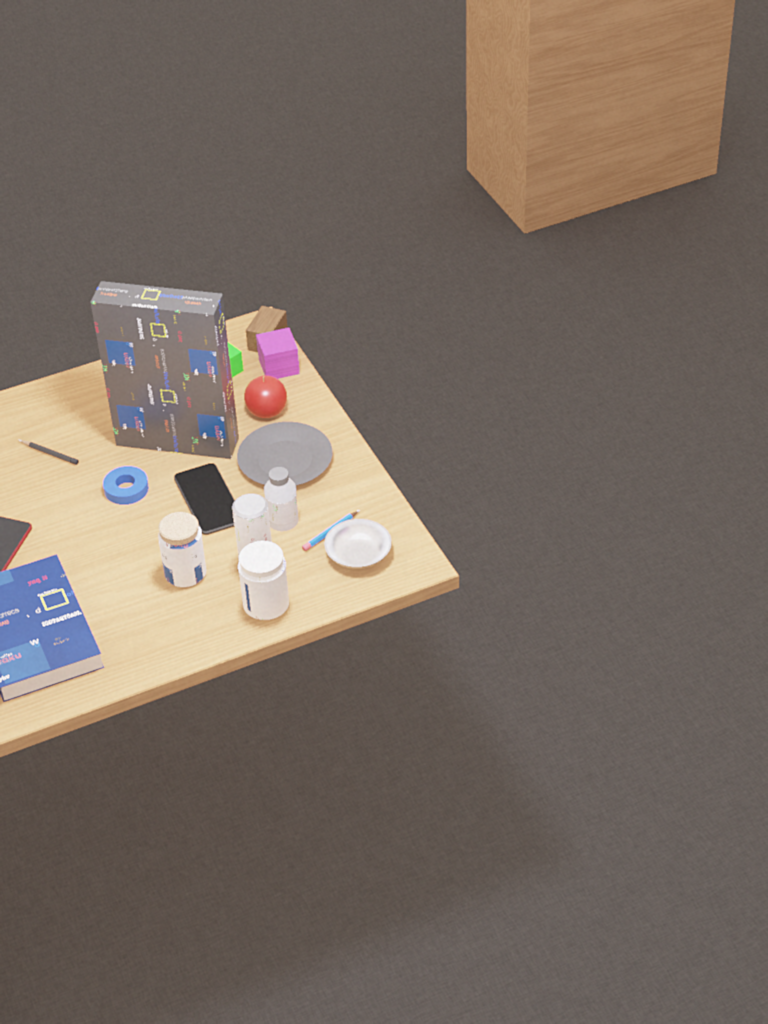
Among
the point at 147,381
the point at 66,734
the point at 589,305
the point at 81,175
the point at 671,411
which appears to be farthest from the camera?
the point at 81,175

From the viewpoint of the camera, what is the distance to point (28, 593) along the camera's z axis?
112.55 inches

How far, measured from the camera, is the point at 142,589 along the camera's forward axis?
9.520 feet

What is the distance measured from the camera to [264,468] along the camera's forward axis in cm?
308.0

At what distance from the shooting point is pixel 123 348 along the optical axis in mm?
2978

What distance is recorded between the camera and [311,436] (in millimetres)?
3120

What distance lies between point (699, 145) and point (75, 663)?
104.15 inches

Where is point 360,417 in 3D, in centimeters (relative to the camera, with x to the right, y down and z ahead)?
(-5.3, -21.2, 426.0)

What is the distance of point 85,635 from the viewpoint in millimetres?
2794

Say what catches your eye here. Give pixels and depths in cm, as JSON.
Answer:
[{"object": "bowl", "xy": [358, 543], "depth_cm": 295.2}, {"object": "pencil", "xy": [51, 452], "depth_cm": 311.7}]

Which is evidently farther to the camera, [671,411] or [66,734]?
[671,411]

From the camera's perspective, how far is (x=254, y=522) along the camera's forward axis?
9.270 feet

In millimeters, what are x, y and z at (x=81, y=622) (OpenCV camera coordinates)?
(-449, 164, 2813)

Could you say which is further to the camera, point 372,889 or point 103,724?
point 103,724

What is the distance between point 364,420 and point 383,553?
1356 mm

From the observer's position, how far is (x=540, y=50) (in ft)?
14.360

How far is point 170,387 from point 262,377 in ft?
0.632

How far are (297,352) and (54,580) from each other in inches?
24.30
